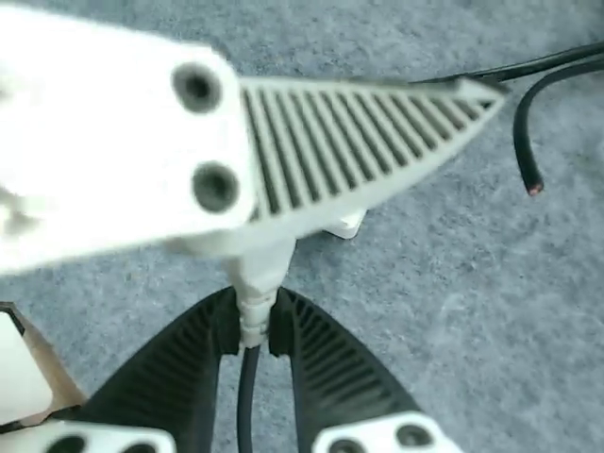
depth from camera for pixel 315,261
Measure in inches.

7.5 in

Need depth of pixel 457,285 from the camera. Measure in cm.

18.3 cm

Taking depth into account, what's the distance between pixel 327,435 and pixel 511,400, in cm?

12.7 cm

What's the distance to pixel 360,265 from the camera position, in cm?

18.9 cm

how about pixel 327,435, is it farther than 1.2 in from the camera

yes

